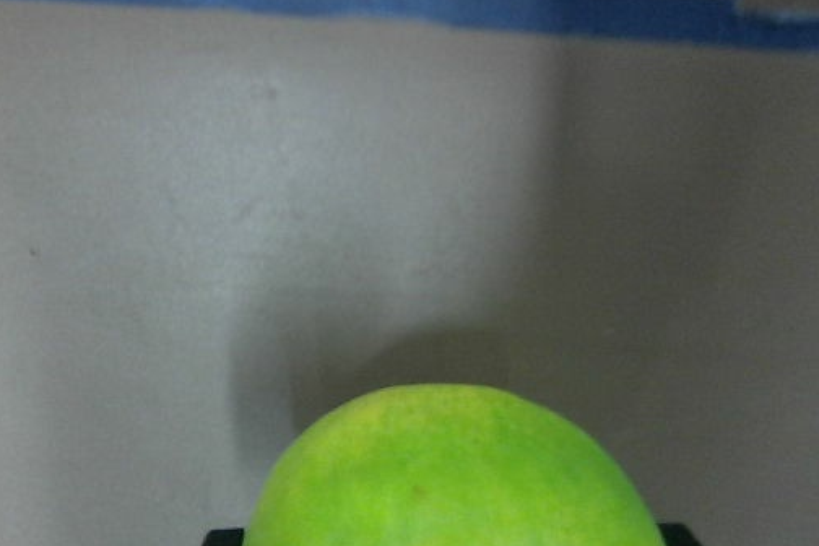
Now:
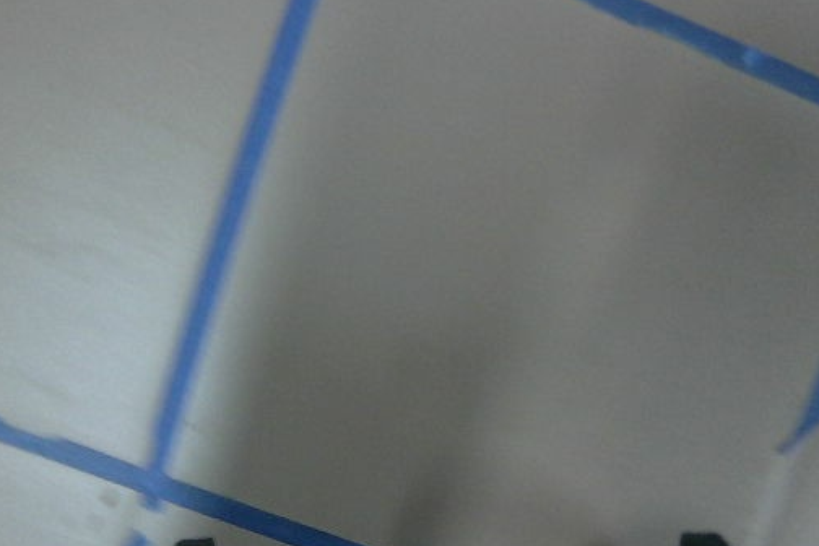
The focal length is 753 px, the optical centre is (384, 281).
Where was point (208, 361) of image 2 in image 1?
out of view
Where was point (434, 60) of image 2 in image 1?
out of view
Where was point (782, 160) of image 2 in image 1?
out of view
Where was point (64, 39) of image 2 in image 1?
out of view
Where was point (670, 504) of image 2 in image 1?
out of view
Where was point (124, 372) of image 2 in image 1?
out of view
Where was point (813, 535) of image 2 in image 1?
out of view
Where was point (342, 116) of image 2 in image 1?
out of view
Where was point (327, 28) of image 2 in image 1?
out of view
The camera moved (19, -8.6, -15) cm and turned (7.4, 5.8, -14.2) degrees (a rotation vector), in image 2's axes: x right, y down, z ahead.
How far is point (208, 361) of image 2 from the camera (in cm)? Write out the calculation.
Same point in image 1: out of view, so can't triangulate
Depth by eye ≈ 30.9 cm
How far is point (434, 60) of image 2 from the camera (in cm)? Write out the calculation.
Same point in image 1: out of view, so can't triangulate
Depth by eye ≈ 29.7 cm
